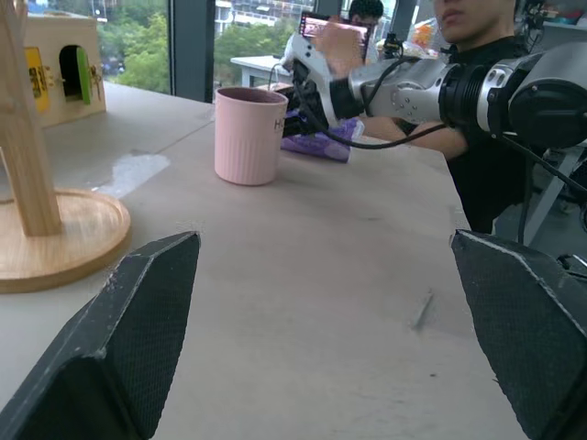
Tell me how far into the scene point 285,338 sits, measured from the camera.
24 cm
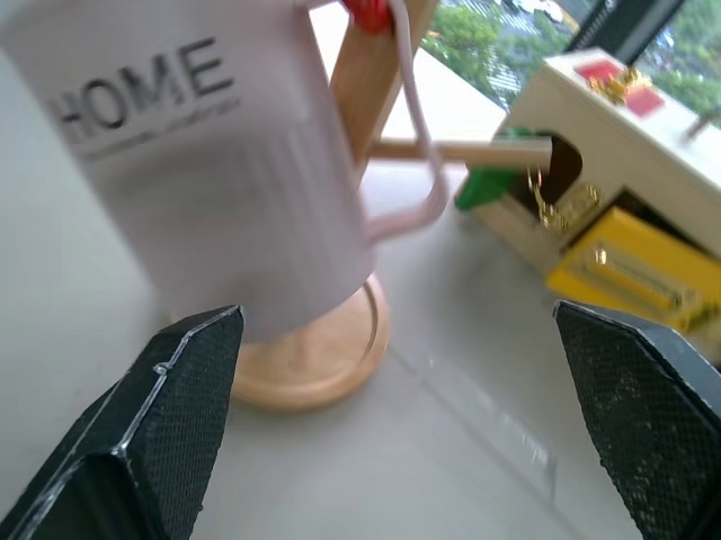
Tell me how far into the scene point 664,306 sits, measured from the camera.
29 cm
